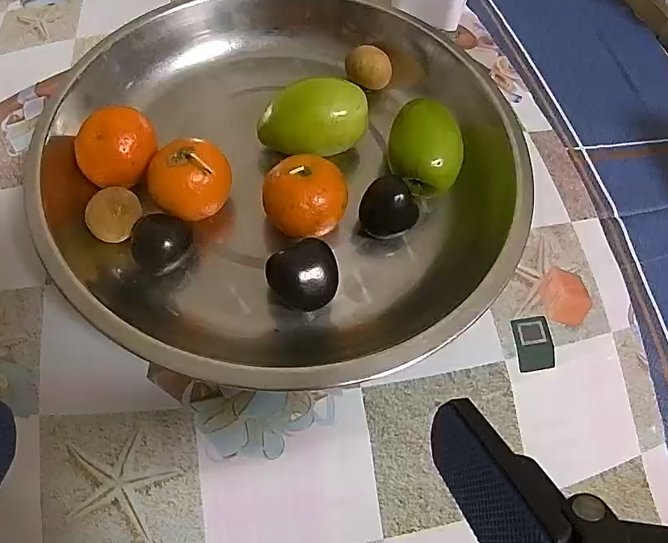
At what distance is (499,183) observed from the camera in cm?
22.5

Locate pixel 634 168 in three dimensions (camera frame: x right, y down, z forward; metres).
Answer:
(0.201, -0.063, 0.276)

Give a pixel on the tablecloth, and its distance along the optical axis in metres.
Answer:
(287, 481), 0.178 metres

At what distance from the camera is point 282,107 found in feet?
0.73

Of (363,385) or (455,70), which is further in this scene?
(455,70)

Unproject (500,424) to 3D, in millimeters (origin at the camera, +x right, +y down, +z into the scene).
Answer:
(74, 64, 198)

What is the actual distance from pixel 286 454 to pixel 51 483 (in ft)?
0.32

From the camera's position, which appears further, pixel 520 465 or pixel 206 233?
pixel 206 233

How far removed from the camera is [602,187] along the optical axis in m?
0.26

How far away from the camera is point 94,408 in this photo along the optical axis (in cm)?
17.9

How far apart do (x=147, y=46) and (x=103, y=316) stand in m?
0.17

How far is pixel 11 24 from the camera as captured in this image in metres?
0.28

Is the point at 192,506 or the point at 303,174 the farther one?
the point at 303,174

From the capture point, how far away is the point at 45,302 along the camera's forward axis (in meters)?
0.20

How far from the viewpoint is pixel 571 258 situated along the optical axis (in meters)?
0.24

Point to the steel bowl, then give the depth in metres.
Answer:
(514, 223), 0.205 metres

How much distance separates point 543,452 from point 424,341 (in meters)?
0.08

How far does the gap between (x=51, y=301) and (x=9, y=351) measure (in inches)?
1.21

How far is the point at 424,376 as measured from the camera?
203 millimetres
